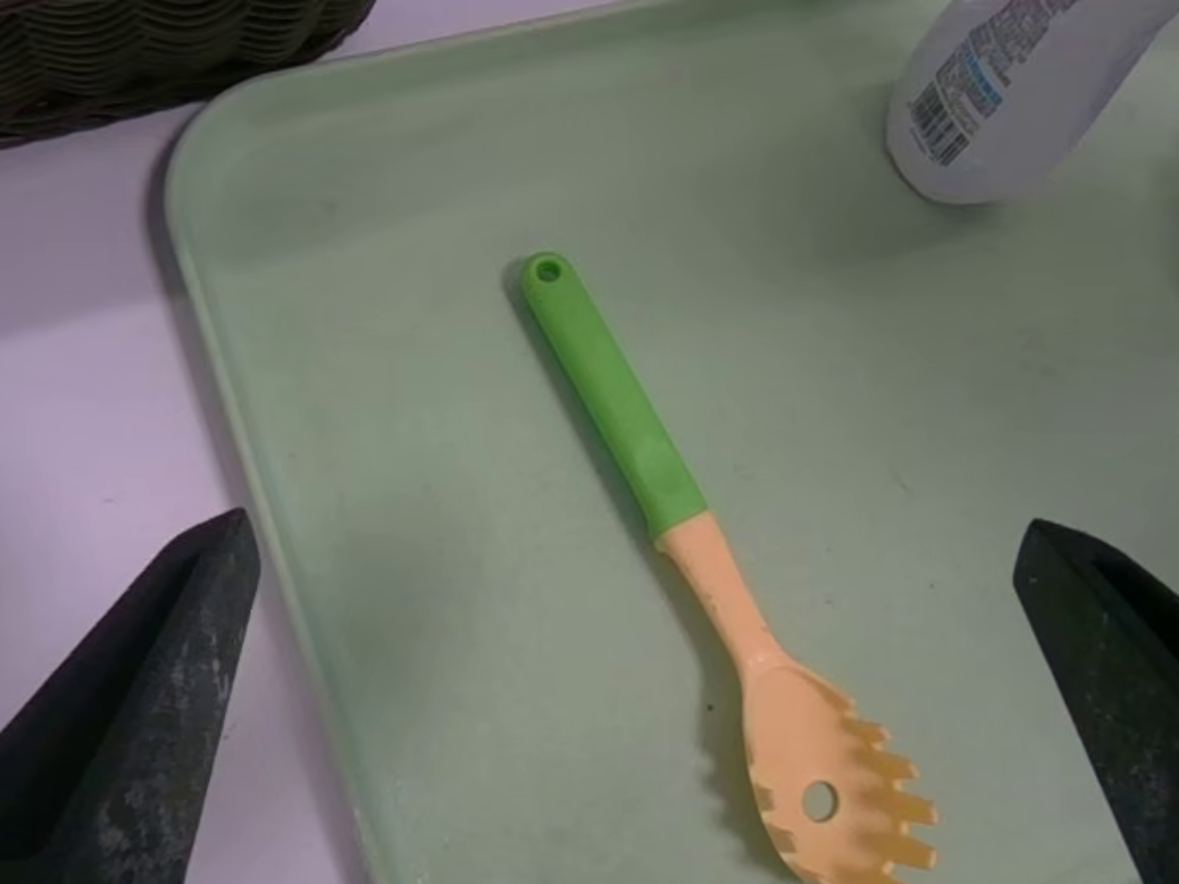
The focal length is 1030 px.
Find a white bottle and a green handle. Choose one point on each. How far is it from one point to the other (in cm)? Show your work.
White bottle: pixel (1024, 61), depth ≈ 23.1 cm
Green handle: pixel (551, 288), depth ≈ 25.0 cm
Offset in the image plane ≈ 11.8 cm
Depth offset = 25.0 − 23.1 = 1.9 cm
Distance = √(offset in the image plane² + depth offset²) = √(11.8² + 1.9²) = 12.0 cm
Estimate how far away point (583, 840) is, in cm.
24.0
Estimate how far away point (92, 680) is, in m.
0.089
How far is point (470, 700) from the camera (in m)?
0.241
